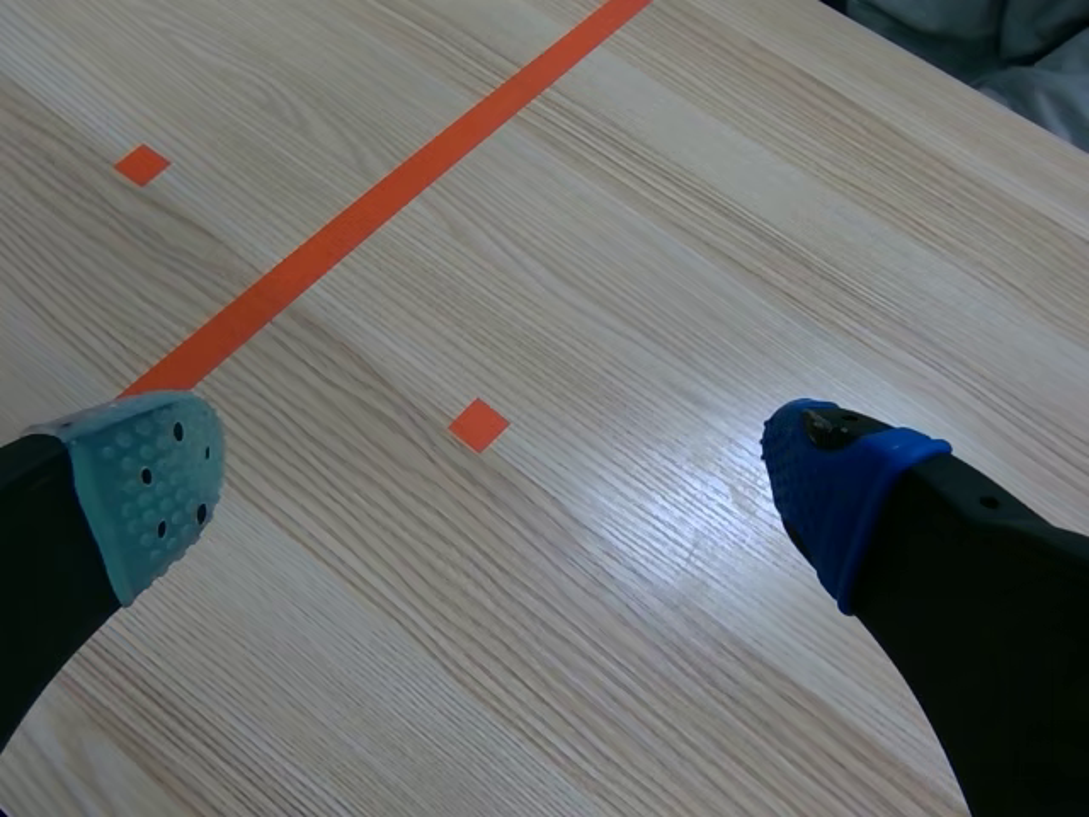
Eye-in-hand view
Do you know how wide the small orange square located at (482, 424) is?

Something like 19 mm.

How far is the small orange square located at (482, 424) from where the picture was taken?

Close to 298 mm.

